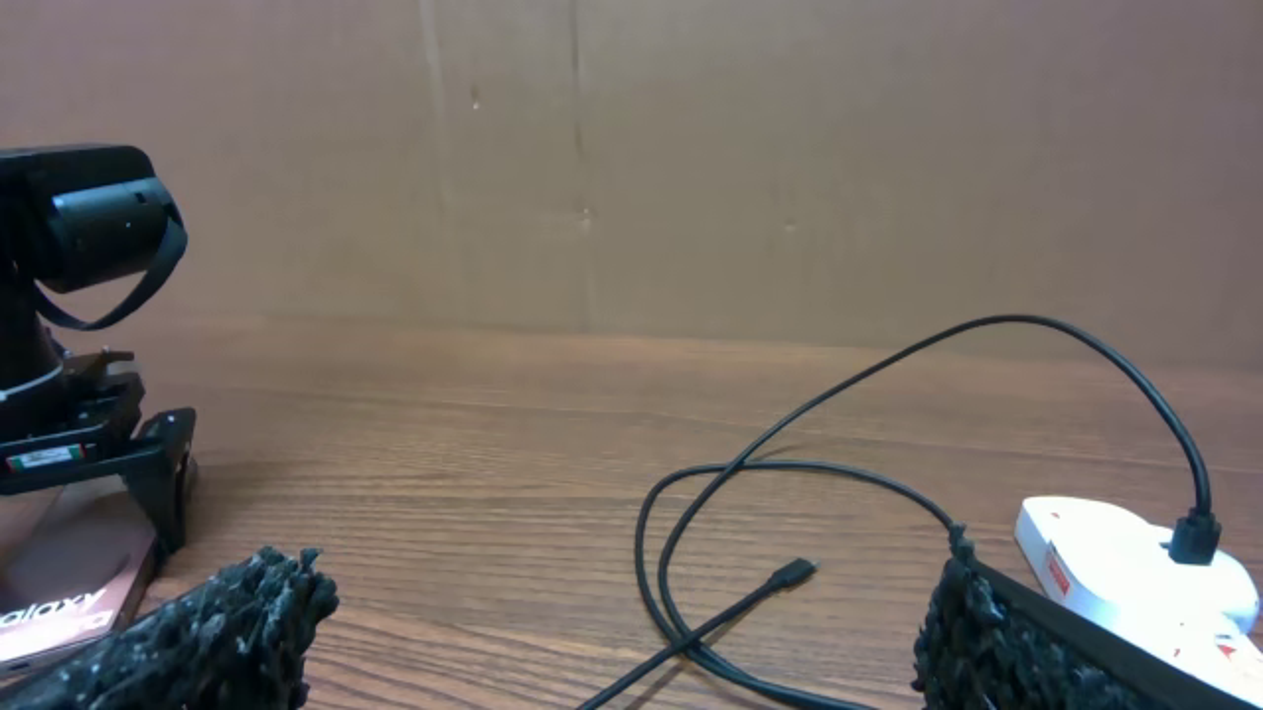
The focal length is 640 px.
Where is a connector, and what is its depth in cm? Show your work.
Location: (1194, 541)
Edge pixels: (1189, 563), (1201, 513)
Size in pixels = sqrt((1201 - 1189)^2 + (563 - 513)^2) = 51 px
Actual size: about 2.2 cm
Distance = focal length * actual size / size in pixels = 640 * 2.2 / 51 = 27.6 cm
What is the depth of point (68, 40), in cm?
65.0
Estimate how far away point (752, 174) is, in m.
0.569
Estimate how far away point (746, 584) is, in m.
0.343
